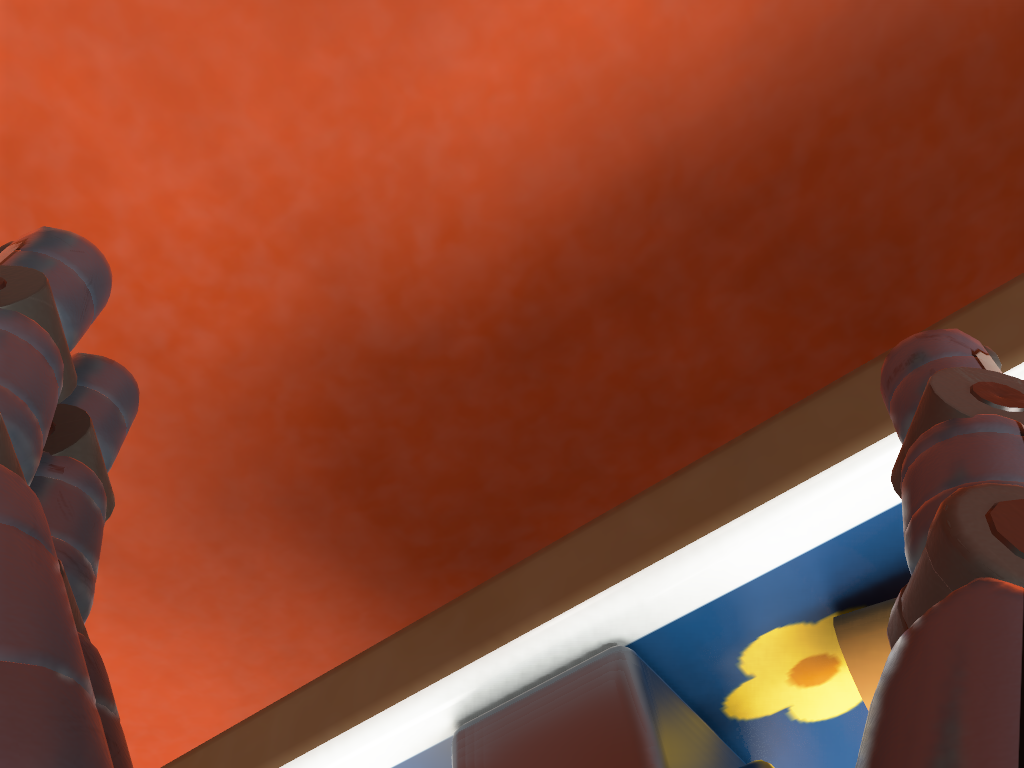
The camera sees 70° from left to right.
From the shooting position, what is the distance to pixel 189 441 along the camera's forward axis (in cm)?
115.5

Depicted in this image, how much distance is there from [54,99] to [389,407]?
592 millimetres

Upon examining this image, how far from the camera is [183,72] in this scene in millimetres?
877

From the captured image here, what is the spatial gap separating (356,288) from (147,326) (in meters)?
0.304

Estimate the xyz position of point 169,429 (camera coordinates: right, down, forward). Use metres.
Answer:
(-0.535, 0.071, 1.140)

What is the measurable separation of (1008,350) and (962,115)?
94.8 centimetres

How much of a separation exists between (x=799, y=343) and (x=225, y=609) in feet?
3.690

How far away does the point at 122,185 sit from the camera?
36.95 inches

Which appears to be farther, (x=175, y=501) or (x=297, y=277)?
(x=175, y=501)

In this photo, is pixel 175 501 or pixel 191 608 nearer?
pixel 175 501

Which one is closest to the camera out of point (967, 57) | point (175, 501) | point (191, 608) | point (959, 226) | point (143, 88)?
point (143, 88)

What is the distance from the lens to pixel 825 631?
304 millimetres

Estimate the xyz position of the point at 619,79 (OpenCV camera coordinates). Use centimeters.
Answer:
(13.8, -39.0, 93.3)

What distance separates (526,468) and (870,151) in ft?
2.329

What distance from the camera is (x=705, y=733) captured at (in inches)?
12.20

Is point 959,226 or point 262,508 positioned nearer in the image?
point 959,226

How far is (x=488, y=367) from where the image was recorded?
3.741 feet

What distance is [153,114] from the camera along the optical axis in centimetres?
89.8

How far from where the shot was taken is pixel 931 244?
43.58 inches

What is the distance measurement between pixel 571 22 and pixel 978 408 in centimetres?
90.7

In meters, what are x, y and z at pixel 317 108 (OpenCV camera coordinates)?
(-0.244, -0.345, 0.914)

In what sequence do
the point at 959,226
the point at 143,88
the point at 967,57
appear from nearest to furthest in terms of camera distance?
the point at 143,88 → the point at 967,57 → the point at 959,226

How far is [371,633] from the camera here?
56.52 inches
